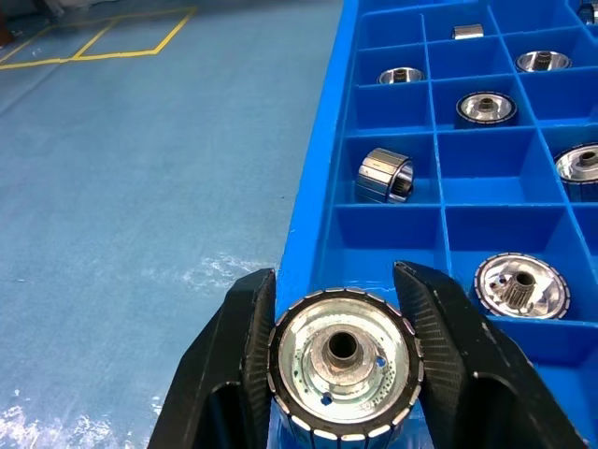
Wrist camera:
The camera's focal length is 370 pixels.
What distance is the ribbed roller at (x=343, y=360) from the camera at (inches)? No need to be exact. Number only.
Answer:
3
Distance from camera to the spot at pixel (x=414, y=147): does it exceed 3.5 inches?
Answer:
Yes.
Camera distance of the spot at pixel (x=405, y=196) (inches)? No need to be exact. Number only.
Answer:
8
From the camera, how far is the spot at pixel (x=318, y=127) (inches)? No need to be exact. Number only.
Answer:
7
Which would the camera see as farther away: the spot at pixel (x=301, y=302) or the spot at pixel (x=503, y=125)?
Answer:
spot at pixel (x=503, y=125)
